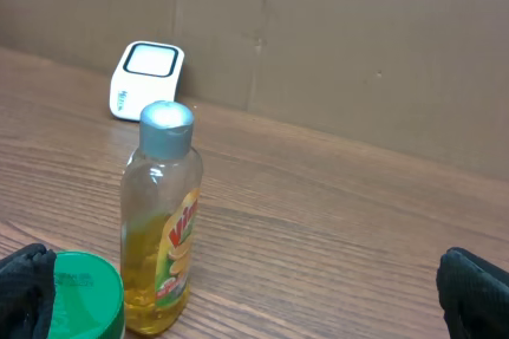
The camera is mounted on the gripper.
Measured point to point, the white barcode scanner near (147, 73) and the yellow bottle near (165, 168) are 14.1 inches apart.
Measured from the camera, the closer of the white barcode scanner and the yellow bottle is the yellow bottle.
The span of the white barcode scanner from edge to edge is 3.5 inches.
